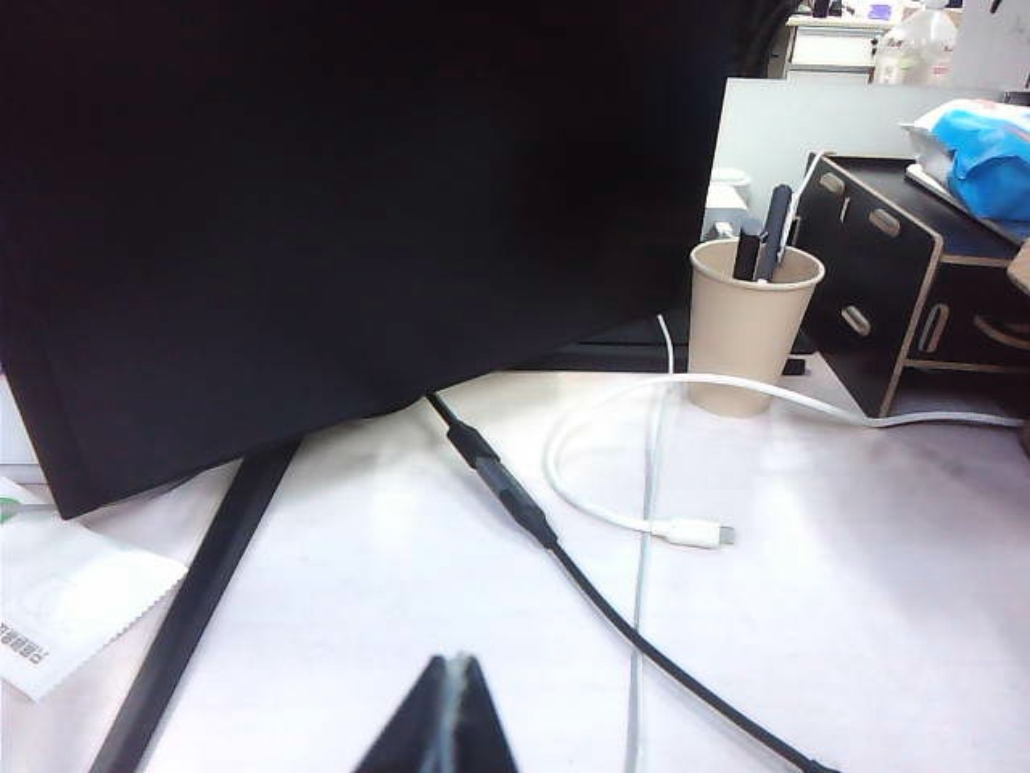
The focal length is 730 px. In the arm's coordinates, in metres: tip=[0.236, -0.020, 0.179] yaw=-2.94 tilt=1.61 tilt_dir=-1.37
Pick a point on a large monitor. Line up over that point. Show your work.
Large monitor: pixel (321, 211)
Where the gripper would land: below the image
Gap right in the image ~ -0.077 m
Gap up in the image ~ 0.230 m
Image right, in the arm's axes = (cos(yaw), sin(yaw)) = (cos(-2.94), sin(-2.94)) = (-0.980, -0.200)
Image up, in the arm's axes = (-sin(yaw), cos(yaw)) = (0.200, -0.980)
Move = gap right * image right + gap up * image up = -0.077 * (-0.980, -0.200) + 0.230 * (0.200, -0.980) = (0.121, -0.210) m
New position = tip + move = (0.236, -0.020) + (0.121, -0.210) = (0.357, -0.230) m
Distance to move = sqrt(0.121**2 + (-0.210)**2) = 0.242 m
Lined up already (within 0.02 m)? 0.242 >= 0.02, so no
